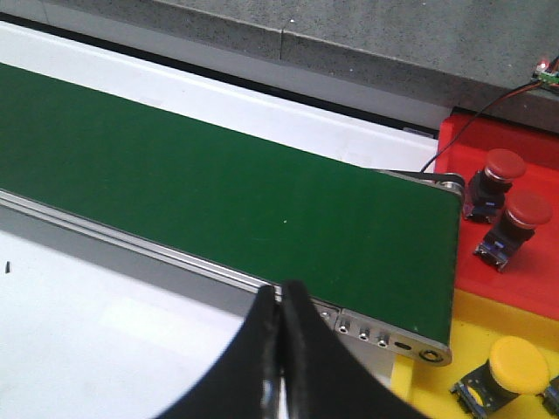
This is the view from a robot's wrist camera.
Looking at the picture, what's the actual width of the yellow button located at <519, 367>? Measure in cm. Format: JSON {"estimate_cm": 3.8}
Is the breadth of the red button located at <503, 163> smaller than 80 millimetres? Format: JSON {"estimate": true}
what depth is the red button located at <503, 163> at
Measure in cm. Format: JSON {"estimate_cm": 41.4}
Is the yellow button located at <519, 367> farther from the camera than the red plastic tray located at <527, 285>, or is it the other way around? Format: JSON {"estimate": "red plastic tray"}
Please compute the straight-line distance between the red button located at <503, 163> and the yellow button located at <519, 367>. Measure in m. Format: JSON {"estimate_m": 0.203}
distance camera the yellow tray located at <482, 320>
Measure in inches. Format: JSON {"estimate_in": 14.9}
